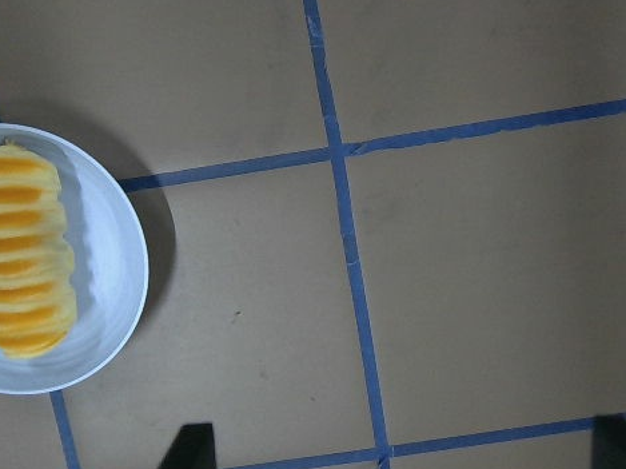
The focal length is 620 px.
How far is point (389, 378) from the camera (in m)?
0.483
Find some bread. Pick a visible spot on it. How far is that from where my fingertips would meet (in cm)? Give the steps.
Where the fingertips would meet: pixel (399, 433), depth ≈ 16.0 cm
Bread: pixel (23, 257), depth ≈ 42.8 cm
Ahead = object depth − fingertip depth = 42.8 − 16.0 = 26.8 cm
Right of the fingertips ≈ -24.0 cm
Down from the fingertips ≈ -2.5 cm
Total distance = √(ahead² + right² + down²) = √(26.8² + (-24.0)² + (-2.5)²) = 36.1 cm
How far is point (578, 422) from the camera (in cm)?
48.7
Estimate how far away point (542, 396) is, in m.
0.484
